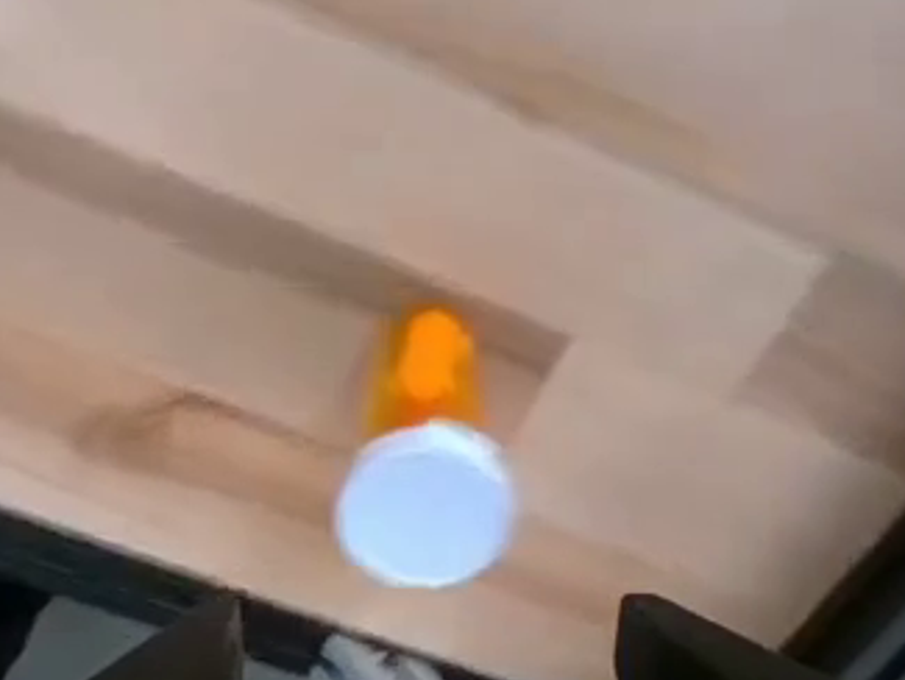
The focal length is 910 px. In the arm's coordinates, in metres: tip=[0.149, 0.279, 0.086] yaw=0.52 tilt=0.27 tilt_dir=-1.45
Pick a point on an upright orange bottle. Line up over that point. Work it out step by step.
Upright orange bottle: at (421, 464)
Going straight down, the gripper lands at: (452, 473)
Gap right in the picture ~ -0.004 m
Gap up in the picture ~ 0.001 m
Picture right, in the arm's axes = (cos(yaw), sin(yaw)) = (cos(0.52), sin(0.52)) = (0.868, 0.497)
Picture up, in the arm's axes = (-sin(yaw), cos(yaw)) = (-0.497, 0.868)
Move = gap right * picture right + gap up * picture up = -0.004 * (0.868, 0.497) + 0.001 * (-0.497, 0.868) = (-0.004, -0.001) m
Target = tip + move = (0.149, 0.279) + (-0.004, -0.001) = (0.145, 0.278) m
Length of the move = sqrt((-0.004)**2 + (-0.001)**2) = 0.004 m
Lined up before moving (within 0.02 m)? 0.004 < 0.02, so yes
